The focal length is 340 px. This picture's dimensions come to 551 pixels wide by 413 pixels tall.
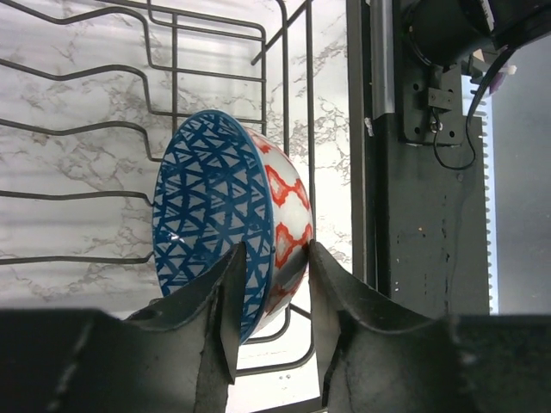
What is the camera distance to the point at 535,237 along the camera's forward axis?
1.172 ft

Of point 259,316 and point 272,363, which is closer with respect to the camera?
point 259,316

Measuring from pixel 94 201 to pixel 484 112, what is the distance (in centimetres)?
36.4

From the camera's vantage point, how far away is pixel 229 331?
9.3 centimetres

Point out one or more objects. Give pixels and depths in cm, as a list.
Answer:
- bowl (220, 206): 22.0 cm

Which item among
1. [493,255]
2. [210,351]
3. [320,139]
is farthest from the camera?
[493,255]

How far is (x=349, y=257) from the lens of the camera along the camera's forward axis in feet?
0.938

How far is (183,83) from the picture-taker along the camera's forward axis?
24.7cm

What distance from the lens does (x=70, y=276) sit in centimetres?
21.8

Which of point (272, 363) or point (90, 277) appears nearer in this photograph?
point (90, 277)

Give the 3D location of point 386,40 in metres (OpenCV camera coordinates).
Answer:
(0.096, -0.151, 0.304)

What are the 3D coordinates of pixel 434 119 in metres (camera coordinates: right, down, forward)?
(0.140, -0.080, 0.304)

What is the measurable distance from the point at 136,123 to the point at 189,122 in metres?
0.082

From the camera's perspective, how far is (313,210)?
273mm

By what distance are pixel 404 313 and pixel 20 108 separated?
253mm

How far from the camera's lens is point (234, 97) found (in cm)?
25.9

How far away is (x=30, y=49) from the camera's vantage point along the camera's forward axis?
21.6 cm

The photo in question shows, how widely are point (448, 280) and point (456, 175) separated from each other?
10.0 centimetres
